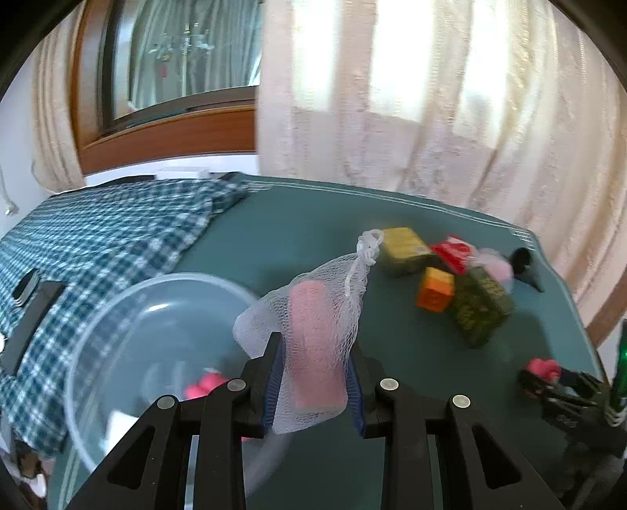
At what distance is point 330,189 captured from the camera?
48.7 centimetres

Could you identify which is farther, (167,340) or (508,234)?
(508,234)

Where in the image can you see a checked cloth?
[102,243]

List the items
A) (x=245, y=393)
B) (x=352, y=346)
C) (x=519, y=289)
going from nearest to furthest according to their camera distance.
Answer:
(x=245, y=393), (x=352, y=346), (x=519, y=289)

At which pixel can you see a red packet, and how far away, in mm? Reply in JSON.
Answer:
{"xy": [455, 251], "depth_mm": 302}

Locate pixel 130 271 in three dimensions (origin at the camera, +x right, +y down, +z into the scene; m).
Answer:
(-0.225, -0.005, 0.232)

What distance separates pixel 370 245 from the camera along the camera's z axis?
0.121 metres

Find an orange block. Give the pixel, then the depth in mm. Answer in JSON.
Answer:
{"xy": [435, 290], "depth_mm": 238}

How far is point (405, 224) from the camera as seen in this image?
0.404m

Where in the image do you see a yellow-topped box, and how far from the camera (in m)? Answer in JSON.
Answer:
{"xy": [406, 249], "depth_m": 0.282}

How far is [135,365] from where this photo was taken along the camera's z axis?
174 mm

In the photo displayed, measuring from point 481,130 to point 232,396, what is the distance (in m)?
0.587

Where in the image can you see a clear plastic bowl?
(129, 322)

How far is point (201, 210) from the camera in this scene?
0.345m

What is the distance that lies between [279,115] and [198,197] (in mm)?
235

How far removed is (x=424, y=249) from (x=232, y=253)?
25.1cm

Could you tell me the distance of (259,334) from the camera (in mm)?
131

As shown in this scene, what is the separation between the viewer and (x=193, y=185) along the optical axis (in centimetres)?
38.9

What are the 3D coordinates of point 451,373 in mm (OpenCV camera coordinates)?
(135, 97, 196)

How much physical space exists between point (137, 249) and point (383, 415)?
0.327 meters

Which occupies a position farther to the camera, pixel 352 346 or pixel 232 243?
pixel 232 243

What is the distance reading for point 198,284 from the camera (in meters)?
0.223
